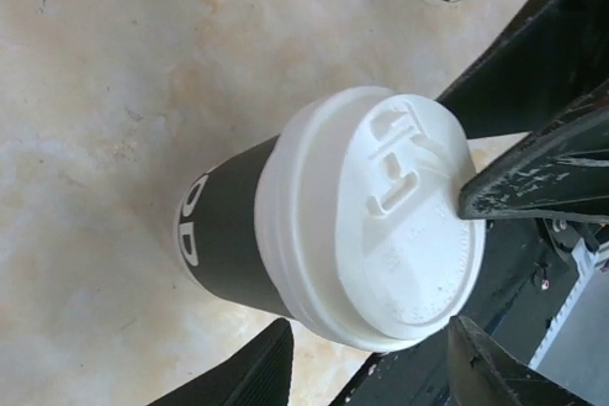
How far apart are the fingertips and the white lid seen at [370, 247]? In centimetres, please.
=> approx 2.4 cm
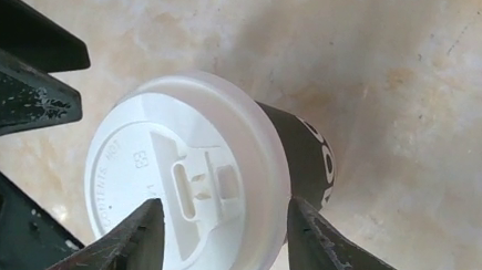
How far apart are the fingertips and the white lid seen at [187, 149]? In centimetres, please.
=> approx 2.9 cm
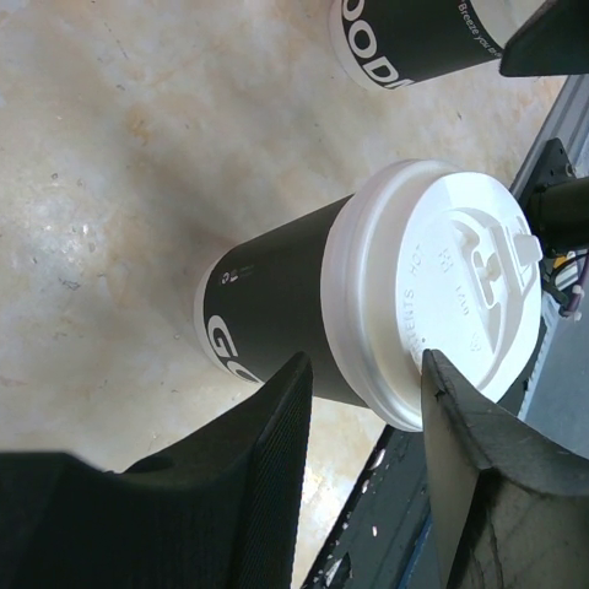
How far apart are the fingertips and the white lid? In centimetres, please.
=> approx 3.0 cm
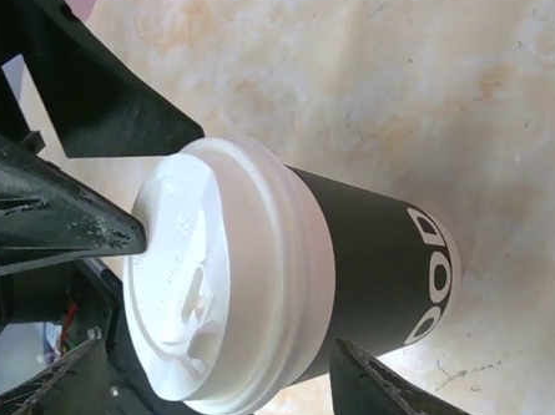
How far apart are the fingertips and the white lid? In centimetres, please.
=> approx 2.0 cm
